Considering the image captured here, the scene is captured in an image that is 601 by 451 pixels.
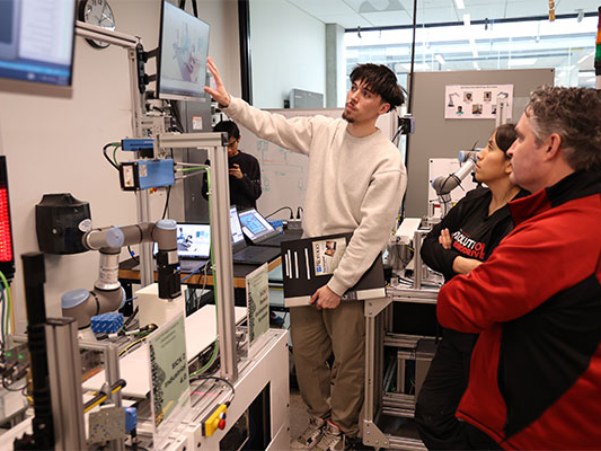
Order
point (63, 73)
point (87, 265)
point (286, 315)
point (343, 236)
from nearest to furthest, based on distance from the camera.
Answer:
point (63, 73), point (343, 236), point (87, 265), point (286, 315)

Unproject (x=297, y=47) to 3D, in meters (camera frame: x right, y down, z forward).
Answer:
(-0.03, -1.86, 5.25)

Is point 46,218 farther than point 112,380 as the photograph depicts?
Yes

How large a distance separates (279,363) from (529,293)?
1061mm

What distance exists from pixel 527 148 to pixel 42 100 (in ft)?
7.91

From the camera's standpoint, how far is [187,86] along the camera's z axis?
1.78 m

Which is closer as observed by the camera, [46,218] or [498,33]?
[46,218]

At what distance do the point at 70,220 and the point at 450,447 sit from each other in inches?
79.5

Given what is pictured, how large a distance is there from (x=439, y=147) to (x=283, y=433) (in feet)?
7.59

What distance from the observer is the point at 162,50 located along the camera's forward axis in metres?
1.63

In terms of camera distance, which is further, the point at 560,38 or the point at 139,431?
the point at 560,38

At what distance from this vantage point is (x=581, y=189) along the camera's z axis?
1095 millimetres

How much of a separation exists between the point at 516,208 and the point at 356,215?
0.87m

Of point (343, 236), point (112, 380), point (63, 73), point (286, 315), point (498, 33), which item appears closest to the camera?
point (63, 73)

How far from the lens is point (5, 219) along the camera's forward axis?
1.63 metres

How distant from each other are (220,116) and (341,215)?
270cm

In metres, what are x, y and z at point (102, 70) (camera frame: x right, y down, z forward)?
(-1.19, -0.93, 3.04)

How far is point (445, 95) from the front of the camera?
3413mm

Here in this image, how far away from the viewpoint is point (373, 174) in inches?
79.1

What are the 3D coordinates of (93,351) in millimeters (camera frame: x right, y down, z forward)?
(-462, 280, 1127)

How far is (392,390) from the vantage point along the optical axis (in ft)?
8.77

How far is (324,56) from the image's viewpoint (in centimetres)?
546

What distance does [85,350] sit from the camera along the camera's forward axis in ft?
3.66
